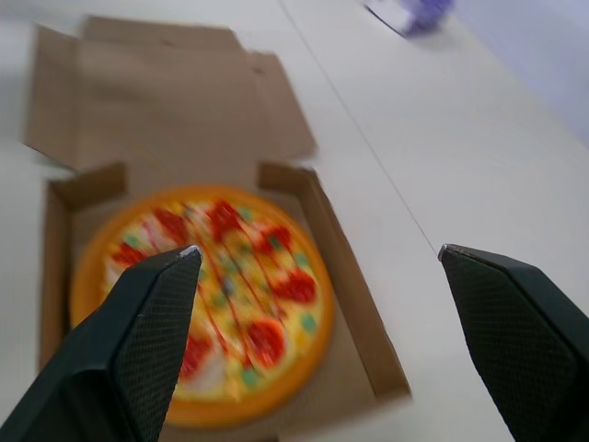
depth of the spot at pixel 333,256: 0.276 m
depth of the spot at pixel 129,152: 0.301 m
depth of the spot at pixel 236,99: 0.376 m
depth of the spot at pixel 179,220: 0.260 m
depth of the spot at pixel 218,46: 0.421 m
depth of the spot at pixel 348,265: 0.261 m
